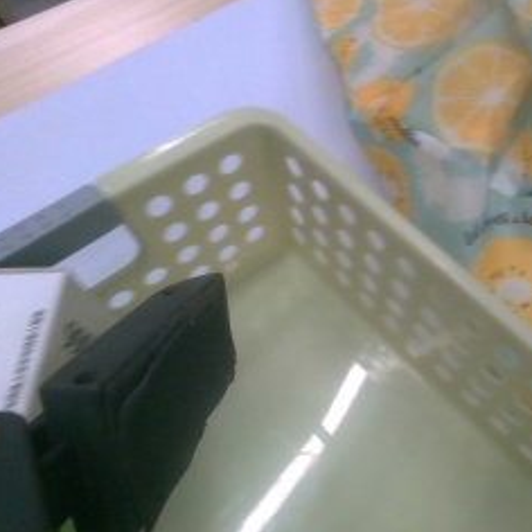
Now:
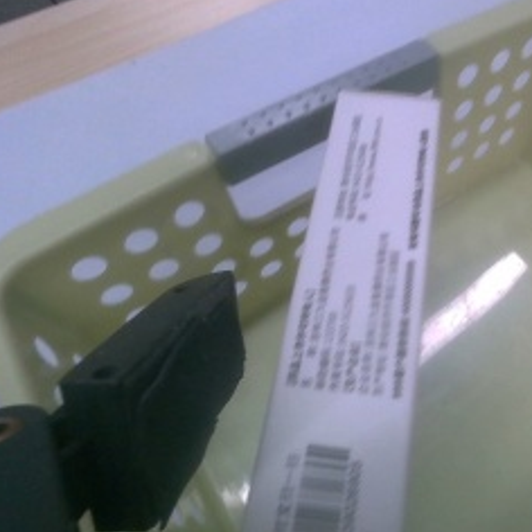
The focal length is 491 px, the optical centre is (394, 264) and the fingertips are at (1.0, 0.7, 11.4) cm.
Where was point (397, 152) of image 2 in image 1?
[3, 342]
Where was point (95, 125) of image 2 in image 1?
out of view
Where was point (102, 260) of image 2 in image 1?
out of view
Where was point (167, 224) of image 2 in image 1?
out of view
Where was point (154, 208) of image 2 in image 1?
out of view
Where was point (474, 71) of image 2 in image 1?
[166, 199]
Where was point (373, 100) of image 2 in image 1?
out of view
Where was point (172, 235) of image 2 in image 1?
out of view
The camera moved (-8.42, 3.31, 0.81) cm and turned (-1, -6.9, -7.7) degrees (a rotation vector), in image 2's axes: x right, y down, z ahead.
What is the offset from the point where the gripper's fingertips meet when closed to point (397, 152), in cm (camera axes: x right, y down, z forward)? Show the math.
Same point in image 1: (3, 342)
Lens distortion: small
Without the rotation = (3, 342) rotated by (1, 6.9, 7.7) degrees = (86, 282)
Disparity in x = 86 - 397 = -311 px
Pixels from centre = 86 - 394 = -308 px
Depth = (focal length × move right - pixels from centre × move ahead) / disparity = (491 × (-8.42) - (-308) × 0.81) / (-311) = (-4134.22 - (-249.48)) / (-311) = -3884.74 / (-311) = 12.5 cm
Right of the camera = (x - centre x) × depth / focal length = (397 - 394) × 12.5 / 491 = 0.1 cm
Down from the camera = (y - centre y) × depth / focal length = (152 - 264) × 12.5 / 491 = -2.9 cm
Offset = (right, down, depth) - fingertips = (0.1, -2.9, 12.5) - (1.0, 0.7, 11.4) = (-0.9, -3.6, 1.1) cm
Is that point where the fingertips would close? no
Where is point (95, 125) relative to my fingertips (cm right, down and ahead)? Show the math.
Same point in image 1: out of view, so can't triangulate
Estimated depth ≈ 24.1 cm
Right of the camera = (x - centre x) × depth / focal length = (95 - 394) × 24.1 / 491 = -14.7 cm
Down from the camera = (y - centre y) × depth / focal length = (125 - 264) × 24.1 / 491 = -6.8 cm
Offset = (right, down, depth) - fingertips = (-14.7, -6.8, 24.1) - (1.0, 0.7, 11.4) = (-15.7, -7.5, 12.7) cm
Is that point where the fingertips would close? no
